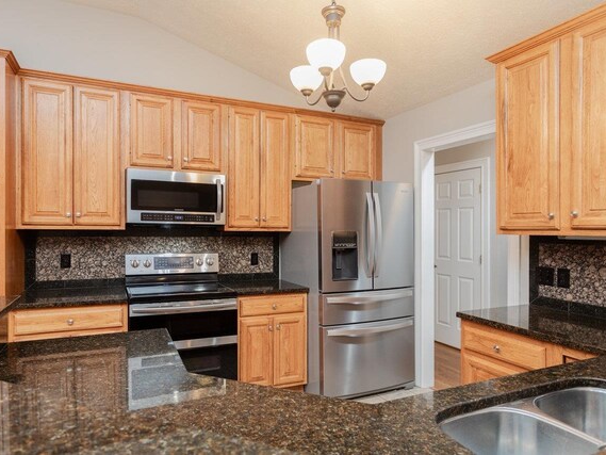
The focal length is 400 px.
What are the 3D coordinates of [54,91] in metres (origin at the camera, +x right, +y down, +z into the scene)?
(-1.70, -0.93, 2.72)

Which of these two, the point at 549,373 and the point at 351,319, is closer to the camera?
the point at 549,373

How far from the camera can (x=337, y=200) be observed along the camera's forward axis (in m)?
3.10

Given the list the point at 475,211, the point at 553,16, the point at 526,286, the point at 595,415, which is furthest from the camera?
the point at 475,211

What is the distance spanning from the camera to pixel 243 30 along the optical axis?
9.64ft

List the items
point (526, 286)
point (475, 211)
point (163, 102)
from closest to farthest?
point (526, 286) < point (163, 102) < point (475, 211)

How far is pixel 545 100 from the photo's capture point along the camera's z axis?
2030 millimetres

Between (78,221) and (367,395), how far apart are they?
2.55 m

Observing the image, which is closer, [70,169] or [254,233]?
[70,169]

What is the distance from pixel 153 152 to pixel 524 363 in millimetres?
2676

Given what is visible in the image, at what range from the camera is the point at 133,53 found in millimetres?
3120

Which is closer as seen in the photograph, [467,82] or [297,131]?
[467,82]

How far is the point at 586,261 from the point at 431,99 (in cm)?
165

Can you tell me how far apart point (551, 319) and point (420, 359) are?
1542mm

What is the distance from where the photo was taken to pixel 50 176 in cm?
270

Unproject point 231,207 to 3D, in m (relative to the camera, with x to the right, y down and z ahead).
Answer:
(-0.57, -0.16, 3.20)

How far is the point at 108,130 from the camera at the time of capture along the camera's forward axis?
112 inches

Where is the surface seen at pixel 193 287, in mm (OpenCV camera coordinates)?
(-840, 456, 3066)

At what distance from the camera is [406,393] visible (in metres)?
3.30

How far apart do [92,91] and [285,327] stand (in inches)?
87.5

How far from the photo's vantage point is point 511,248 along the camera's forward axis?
2.63 m

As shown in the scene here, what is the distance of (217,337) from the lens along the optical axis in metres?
2.83

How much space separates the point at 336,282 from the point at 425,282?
87 cm
